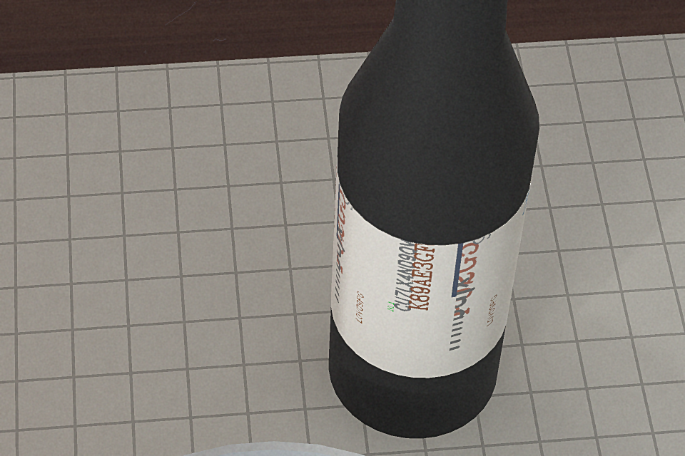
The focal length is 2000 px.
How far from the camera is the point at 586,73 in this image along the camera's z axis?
31.17 inches

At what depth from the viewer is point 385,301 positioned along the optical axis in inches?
24.77

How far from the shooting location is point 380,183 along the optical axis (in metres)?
0.58

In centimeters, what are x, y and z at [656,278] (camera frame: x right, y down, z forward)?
(11.5, 1.9, 73.4)

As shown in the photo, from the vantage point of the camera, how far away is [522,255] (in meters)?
0.74

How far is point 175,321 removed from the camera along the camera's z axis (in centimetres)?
71.8

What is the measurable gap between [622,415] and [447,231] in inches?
5.56

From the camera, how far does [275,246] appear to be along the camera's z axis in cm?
73.8

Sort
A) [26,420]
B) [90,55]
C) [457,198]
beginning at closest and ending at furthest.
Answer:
[457,198] < [26,420] < [90,55]

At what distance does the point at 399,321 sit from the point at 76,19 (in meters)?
0.53

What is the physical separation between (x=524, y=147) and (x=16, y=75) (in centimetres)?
26.9

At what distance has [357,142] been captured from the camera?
585mm

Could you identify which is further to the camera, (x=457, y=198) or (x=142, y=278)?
(x=142, y=278)

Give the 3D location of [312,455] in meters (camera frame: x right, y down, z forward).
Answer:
(-0.009, 0.072, 0.636)

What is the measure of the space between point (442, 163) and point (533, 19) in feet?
1.97

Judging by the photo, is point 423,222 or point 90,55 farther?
point 90,55

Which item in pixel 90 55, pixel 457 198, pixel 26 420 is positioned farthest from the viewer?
pixel 90 55

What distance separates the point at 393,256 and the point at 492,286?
4.0 centimetres

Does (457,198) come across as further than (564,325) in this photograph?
No

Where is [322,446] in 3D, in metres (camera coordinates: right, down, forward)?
(-0.006, 0.069, 0.636)

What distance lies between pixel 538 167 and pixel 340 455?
0.18 meters

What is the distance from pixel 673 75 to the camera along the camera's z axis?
79.3 cm

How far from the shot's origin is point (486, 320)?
0.65m
